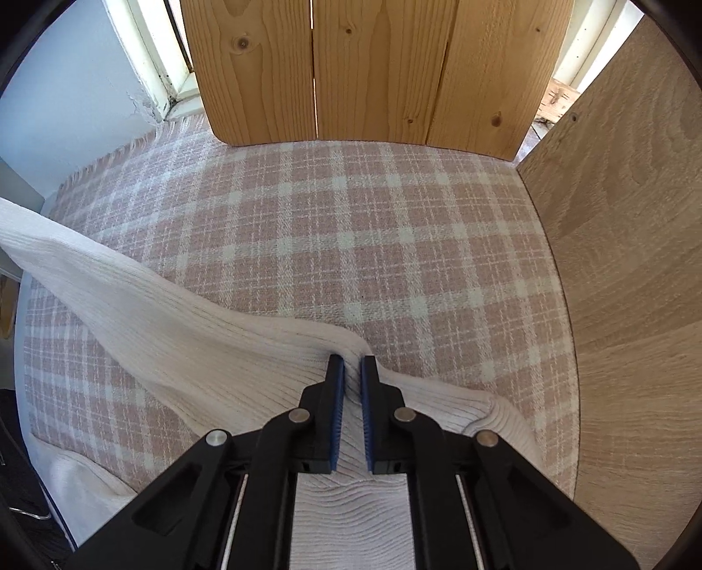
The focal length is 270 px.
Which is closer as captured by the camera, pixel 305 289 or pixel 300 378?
pixel 300 378

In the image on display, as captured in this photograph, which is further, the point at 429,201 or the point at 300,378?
the point at 429,201

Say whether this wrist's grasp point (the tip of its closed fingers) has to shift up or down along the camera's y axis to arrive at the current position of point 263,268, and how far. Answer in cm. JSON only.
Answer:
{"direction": "up", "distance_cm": 5.2}

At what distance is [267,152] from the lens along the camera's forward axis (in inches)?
8.15

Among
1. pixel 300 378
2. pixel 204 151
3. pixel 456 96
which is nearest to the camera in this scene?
pixel 300 378

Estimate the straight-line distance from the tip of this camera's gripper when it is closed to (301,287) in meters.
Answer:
0.07

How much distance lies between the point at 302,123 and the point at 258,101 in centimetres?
4.4

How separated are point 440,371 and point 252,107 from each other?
24.6cm

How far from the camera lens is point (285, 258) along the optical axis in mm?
177

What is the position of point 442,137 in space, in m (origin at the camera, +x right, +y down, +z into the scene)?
(0.081, -0.138, 0.203)

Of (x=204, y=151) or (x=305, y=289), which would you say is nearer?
(x=305, y=289)

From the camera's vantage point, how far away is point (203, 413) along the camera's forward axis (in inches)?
4.23

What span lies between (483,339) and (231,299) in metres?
0.17

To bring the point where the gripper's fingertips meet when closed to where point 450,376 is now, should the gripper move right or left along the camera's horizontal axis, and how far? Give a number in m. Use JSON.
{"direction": "right", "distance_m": 0.062}

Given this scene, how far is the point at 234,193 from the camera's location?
0.633ft

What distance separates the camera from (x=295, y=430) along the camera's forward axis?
65 millimetres

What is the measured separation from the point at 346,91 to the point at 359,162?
0.06 m

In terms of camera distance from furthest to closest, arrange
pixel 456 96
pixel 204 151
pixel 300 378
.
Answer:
pixel 204 151
pixel 456 96
pixel 300 378

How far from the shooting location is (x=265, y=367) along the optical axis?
0.376 feet

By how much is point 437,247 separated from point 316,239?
0.280ft

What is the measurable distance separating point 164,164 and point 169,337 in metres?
0.20

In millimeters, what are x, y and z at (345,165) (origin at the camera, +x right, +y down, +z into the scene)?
(-4, -103, 204)

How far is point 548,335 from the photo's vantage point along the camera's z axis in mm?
163

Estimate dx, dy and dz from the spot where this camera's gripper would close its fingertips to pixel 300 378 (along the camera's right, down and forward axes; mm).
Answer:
(-24, 3, -14)

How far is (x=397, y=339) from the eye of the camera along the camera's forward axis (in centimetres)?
16.4

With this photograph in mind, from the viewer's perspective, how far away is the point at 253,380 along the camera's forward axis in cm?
11.2

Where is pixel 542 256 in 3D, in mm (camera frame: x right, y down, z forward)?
(159, -29, 181)
